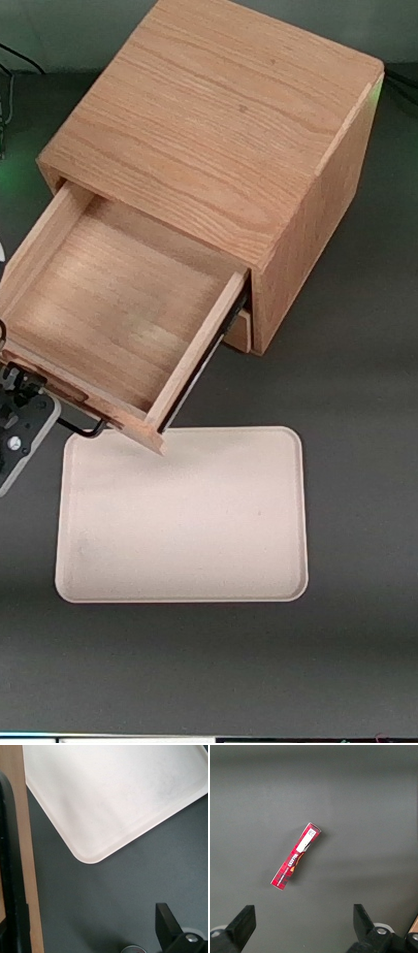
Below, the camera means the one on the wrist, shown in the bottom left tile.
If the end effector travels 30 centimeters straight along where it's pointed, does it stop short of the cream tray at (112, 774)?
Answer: No.
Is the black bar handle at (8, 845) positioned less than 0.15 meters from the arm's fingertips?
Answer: Yes.
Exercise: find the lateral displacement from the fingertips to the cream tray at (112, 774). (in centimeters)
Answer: Right by 2.3 centimeters.
